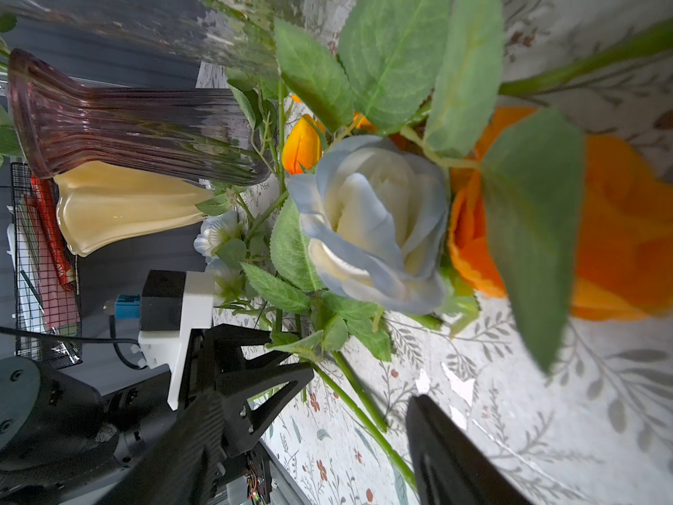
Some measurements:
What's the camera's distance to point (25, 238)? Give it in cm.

46.3 cm.

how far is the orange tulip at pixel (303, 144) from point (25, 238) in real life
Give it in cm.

58.6 cm.

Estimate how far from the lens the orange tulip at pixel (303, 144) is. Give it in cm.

21.7 cm.

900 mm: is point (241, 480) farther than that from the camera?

No.

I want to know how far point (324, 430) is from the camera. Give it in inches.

11.2 in.

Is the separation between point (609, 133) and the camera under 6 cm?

No.

